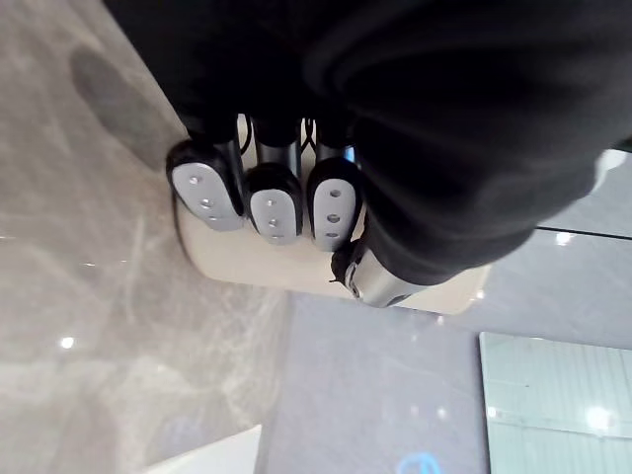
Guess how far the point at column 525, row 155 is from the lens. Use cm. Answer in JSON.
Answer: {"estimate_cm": 4.4}
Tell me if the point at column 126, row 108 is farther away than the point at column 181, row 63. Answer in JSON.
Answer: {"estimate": true}
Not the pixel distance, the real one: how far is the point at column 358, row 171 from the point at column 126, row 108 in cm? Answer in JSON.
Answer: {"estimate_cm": 9.0}
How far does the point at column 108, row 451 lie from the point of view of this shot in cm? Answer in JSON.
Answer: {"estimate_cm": 11.9}
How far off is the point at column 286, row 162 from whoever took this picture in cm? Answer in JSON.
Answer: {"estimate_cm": 10.4}
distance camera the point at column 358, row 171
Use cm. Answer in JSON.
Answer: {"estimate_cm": 8.0}
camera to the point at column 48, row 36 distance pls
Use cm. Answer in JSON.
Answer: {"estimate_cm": 7.6}
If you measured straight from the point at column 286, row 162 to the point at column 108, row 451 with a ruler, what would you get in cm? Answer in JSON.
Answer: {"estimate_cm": 13.6}
